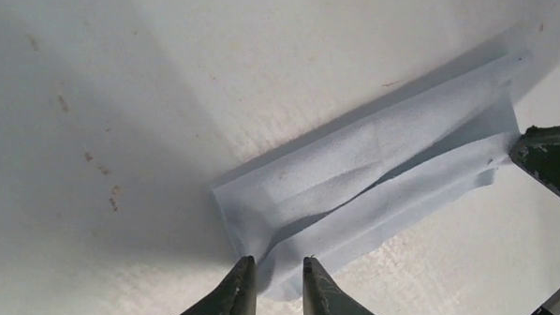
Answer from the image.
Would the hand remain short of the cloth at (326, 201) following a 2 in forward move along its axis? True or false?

False.

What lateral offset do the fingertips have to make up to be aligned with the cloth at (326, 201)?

1.8 cm right.

